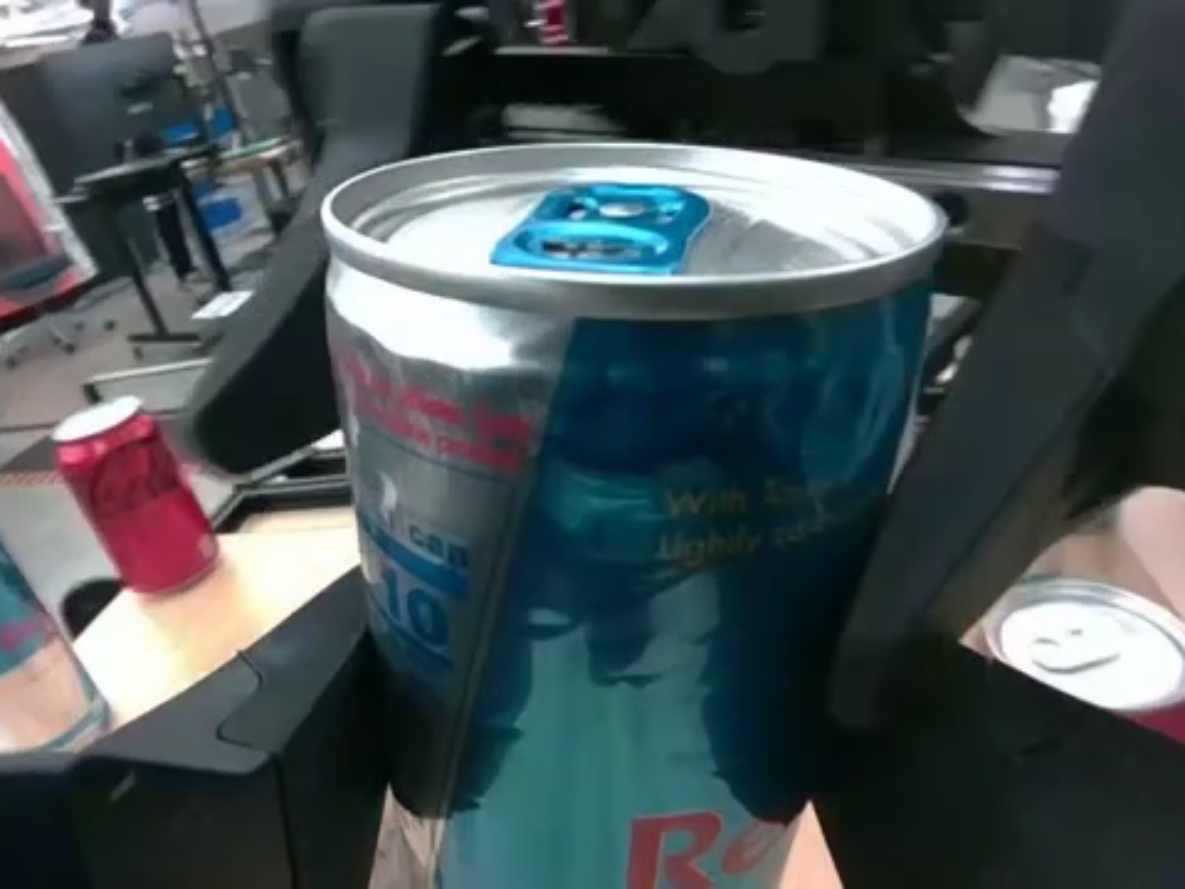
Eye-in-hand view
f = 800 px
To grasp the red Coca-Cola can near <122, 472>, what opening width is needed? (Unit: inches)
2.4 inches, roughly.
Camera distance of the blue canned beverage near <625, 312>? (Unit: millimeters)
The blue canned beverage near <625, 312> sits about 53 millimeters away.
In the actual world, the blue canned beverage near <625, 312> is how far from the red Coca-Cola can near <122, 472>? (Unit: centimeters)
That's roughly 50.5 centimeters.
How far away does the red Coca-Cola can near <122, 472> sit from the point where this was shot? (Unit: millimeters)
Estimated at 492 millimeters.
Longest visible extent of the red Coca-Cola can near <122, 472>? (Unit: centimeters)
It measures roughly 13.4 centimeters.
